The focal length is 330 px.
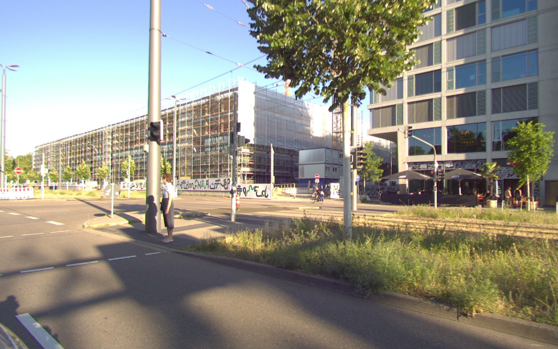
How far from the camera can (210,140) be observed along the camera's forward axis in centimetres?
7168

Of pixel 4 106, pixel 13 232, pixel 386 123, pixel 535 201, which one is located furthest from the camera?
pixel 386 123

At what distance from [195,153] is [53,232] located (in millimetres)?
65269

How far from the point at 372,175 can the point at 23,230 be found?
110 feet

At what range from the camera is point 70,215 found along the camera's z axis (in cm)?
1534

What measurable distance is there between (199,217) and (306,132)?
6798cm

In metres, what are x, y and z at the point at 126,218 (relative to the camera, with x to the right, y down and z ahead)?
(-5.69, 1.61, 12.35)

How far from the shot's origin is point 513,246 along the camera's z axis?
6.14m

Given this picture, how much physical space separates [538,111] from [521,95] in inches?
85.1

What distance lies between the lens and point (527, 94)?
31.9 m

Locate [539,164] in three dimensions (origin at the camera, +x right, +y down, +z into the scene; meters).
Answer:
(18.73, -0.74, 23.99)

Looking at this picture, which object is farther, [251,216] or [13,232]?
[251,216]

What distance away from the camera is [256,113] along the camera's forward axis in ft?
220

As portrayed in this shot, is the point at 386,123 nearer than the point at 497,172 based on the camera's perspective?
No

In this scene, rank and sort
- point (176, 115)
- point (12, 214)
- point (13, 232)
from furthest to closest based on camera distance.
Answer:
point (176, 115) → point (12, 214) → point (13, 232)

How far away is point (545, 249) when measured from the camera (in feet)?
19.6

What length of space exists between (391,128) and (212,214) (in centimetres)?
3069

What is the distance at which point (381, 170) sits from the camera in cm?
3870

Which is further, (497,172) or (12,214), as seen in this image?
(497,172)

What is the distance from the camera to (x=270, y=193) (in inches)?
1745

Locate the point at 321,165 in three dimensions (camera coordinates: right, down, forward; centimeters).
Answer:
(797, -171, 6202)

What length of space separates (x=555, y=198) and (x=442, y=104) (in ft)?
44.5

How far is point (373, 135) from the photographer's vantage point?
42871 mm
